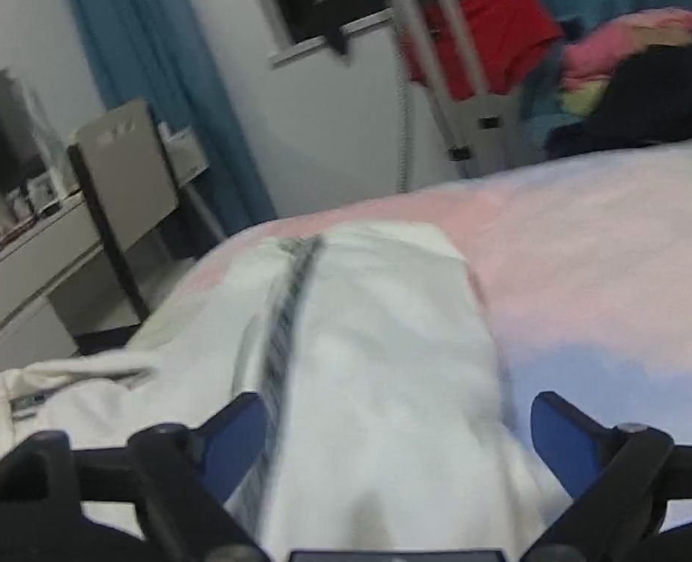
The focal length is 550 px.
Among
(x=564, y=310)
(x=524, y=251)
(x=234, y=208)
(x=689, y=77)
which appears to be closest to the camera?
(x=564, y=310)

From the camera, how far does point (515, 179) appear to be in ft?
2.103

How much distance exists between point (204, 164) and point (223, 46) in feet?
1.594

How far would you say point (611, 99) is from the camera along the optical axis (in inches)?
41.42

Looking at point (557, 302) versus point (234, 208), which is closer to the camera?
point (557, 302)

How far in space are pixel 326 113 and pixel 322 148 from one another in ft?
0.471

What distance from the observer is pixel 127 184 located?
156.4 cm

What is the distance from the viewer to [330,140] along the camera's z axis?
81.93 inches

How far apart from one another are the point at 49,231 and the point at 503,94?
130.5 centimetres

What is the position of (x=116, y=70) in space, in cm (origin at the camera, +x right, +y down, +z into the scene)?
(-102.3, -91.5, 215.9)

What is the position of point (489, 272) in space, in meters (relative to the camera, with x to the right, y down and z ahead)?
(0.133, -0.008, 0.503)

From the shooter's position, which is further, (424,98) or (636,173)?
(424,98)

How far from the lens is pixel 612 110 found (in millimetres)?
1044

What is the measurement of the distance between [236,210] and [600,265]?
6.620 feet

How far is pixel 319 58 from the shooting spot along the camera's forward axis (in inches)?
76.16

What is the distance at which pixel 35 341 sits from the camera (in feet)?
4.326

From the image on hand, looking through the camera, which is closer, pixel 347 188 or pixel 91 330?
pixel 91 330

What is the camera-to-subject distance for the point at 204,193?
2.256m

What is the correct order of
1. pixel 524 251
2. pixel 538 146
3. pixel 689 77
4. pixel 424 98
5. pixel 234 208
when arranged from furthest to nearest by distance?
pixel 234 208 → pixel 424 98 → pixel 538 146 → pixel 689 77 → pixel 524 251

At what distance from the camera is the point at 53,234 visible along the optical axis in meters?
1.422

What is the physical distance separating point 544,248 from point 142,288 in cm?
157.4

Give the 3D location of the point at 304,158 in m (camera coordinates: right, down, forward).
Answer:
(-0.169, -0.488, 2.166)

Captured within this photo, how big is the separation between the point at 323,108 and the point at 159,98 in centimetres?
73.2
